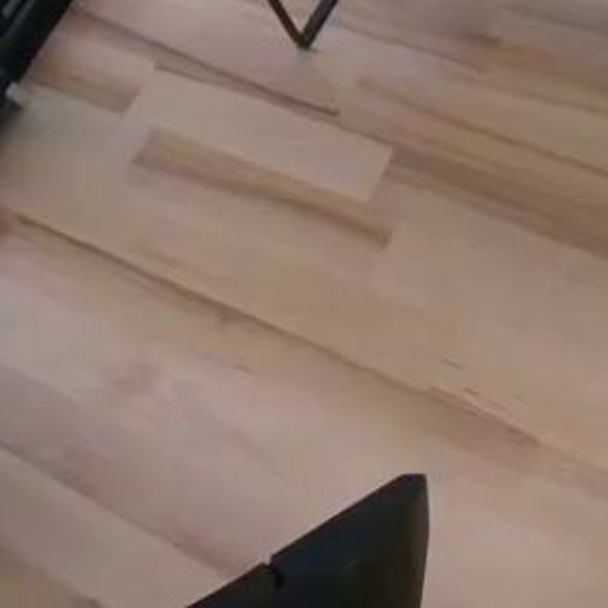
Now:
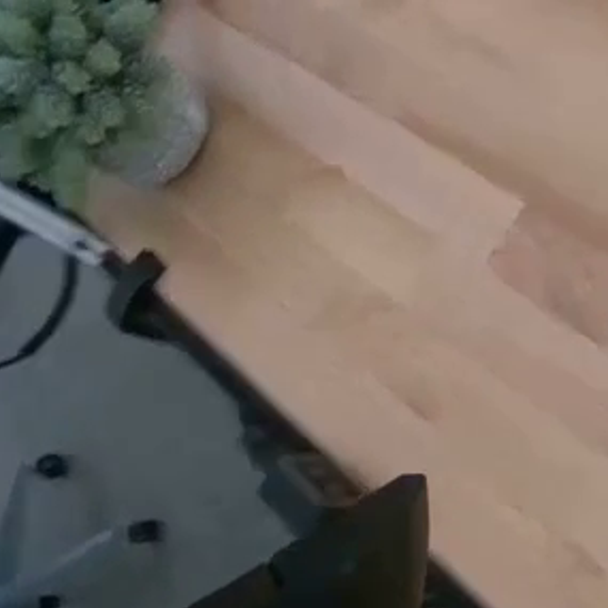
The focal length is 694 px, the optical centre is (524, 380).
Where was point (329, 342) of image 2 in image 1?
out of view
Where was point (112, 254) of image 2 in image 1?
out of view
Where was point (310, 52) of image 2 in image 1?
[41, 445]
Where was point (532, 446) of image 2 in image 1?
out of view
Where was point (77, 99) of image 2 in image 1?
out of view
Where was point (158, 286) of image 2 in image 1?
out of view
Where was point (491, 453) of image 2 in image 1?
out of view
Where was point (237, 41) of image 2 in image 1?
out of view
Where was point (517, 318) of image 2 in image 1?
out of view
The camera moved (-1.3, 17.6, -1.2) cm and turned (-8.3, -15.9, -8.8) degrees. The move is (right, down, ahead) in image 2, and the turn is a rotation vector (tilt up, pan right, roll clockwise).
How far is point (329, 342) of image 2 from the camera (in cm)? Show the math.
Match in image 1: out of view, so can't triangulate
Depth by eye ≈ 44.7 cm
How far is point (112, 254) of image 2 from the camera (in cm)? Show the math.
Match in image 1: out of view, so can't triangulate
Depth by eye ≈ 54.7 cm
